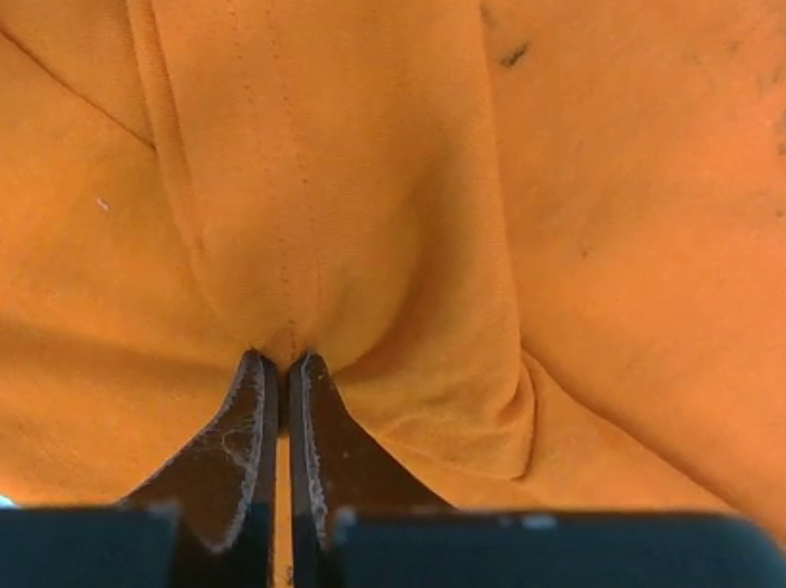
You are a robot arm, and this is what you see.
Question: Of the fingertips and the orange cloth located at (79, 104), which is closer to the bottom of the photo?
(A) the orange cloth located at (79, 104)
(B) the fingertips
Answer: B

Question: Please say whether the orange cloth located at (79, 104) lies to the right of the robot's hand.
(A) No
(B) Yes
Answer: A

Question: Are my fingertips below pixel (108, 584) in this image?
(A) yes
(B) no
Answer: B

